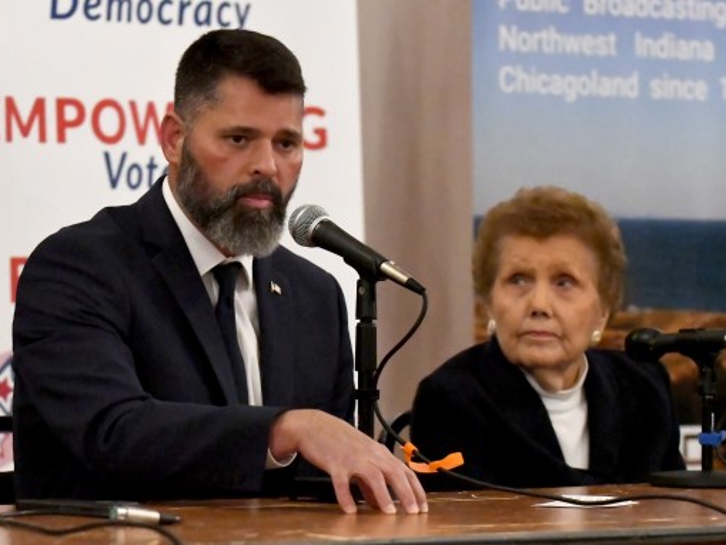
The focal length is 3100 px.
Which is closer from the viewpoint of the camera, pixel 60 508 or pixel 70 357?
pixel 60 508

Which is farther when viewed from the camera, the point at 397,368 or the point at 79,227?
the point at 397,368

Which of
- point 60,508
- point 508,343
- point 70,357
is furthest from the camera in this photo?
point 508,343

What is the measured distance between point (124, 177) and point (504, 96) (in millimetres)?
1936

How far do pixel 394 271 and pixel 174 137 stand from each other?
1.19m

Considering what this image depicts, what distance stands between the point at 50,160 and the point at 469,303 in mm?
2105

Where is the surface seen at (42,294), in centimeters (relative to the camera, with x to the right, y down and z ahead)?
(-59, 4, 573)

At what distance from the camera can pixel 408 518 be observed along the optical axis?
185 inches

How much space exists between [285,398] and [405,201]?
3765 millimetres

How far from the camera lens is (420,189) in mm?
9969

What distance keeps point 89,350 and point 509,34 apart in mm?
4711

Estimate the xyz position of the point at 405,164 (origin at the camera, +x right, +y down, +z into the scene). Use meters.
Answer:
(0.14, -0.35, 9.95)

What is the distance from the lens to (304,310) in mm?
6633

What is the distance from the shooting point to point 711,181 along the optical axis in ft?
35.0

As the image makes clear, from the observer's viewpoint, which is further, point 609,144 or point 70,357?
point 609,144

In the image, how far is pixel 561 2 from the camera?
33.4 feet

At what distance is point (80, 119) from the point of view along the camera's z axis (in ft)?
27.6

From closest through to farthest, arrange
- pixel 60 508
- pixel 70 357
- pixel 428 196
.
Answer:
pixel 60 508 < pixel 70 357 < pixel 428 196

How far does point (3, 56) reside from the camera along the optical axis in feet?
27.1

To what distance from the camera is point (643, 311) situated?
10487 mm

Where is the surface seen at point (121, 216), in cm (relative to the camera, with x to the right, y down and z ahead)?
(-49, -11, 625)

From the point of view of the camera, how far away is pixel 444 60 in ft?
32.8

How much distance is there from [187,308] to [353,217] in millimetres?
2944
